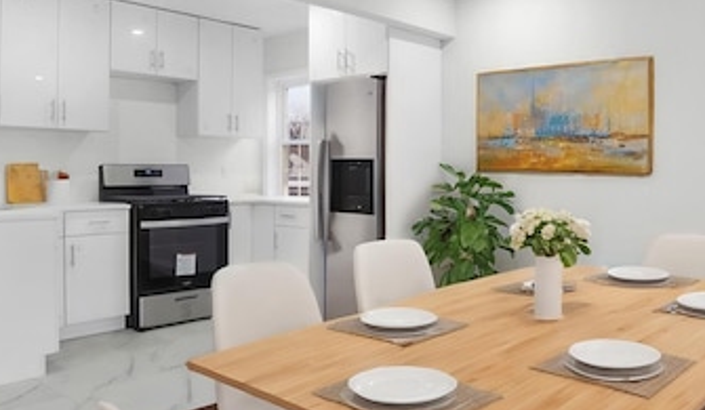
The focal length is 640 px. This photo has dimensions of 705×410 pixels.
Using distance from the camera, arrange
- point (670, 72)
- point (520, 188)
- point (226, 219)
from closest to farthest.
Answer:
point (670, 72) < point (520, 188) < point (226, 219)

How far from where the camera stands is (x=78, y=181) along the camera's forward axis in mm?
5160

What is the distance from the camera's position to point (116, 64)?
16.3 ft

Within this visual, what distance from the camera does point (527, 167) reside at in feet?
14.0

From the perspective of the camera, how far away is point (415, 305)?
2167 mm

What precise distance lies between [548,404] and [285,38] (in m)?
5.22

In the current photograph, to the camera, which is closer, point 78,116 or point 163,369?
point 163,369

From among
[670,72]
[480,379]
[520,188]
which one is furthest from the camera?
[520,188]

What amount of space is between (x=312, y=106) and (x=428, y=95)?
2.95 ft

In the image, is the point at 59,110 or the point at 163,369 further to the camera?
the point at 59,110

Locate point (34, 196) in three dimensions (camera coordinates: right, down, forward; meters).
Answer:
(-2.34, -0.07, 4.83)

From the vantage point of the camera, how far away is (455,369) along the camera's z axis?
1495 millimetres

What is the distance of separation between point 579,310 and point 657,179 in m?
2.09

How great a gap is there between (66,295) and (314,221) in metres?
1.78

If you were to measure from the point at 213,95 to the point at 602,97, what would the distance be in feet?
10.7

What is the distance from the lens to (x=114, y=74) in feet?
17.1

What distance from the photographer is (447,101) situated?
15.6 ft

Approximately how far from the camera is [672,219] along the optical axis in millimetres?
3732

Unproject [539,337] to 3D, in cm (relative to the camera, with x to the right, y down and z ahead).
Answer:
(52, 36, 176)

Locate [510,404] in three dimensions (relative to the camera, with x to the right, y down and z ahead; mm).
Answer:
(315, 394, 1274)

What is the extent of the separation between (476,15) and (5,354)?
3661mm

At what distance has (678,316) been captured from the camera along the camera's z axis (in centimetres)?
197

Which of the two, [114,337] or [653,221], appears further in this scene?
[114,337]
